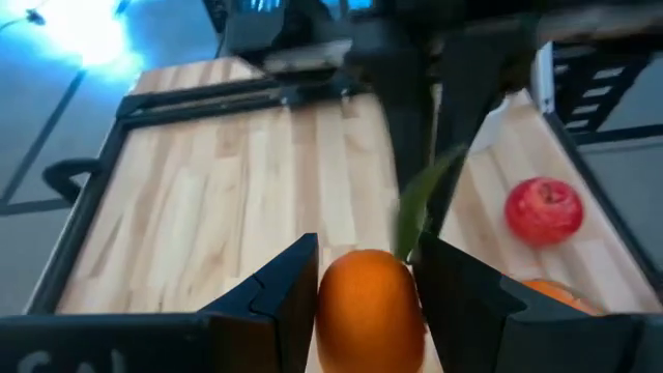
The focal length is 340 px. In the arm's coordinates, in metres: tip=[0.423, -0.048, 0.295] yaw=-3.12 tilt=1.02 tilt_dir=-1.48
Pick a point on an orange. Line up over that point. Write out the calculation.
Orange: pixel (369, 302)
Spot straight below the gripper: (365, 248)
Gap right in the picture: about 0.001 m
Gap up in the picture: about -0.021 m
Picture right, in the arm's axes = (cos(yaw), sin(yaw)) = (cos(-3.12), sin(-3.12)) = (-1.000, -0.022)
Picture up, in the arm's axes = (-sin(yaw), cos(yaw)) = (0.022, -1.000)
Move = gap right * picture right + gap up * picture up = 0.001 * (-1.000, -0.022) + (-0.021) * (0.022, -1.000) = (-0.001, 0.021) m
Target = tip + move = (0.423, -0.048) + (-0.001, 0.021) = (0.422, -0.027) m
Distance to move = sqrt((-0.001)^2 + 0.021^2) = 0.021 m
Lined up to begin with (within 0.02 m)? 0.021 >= 0.02, so no
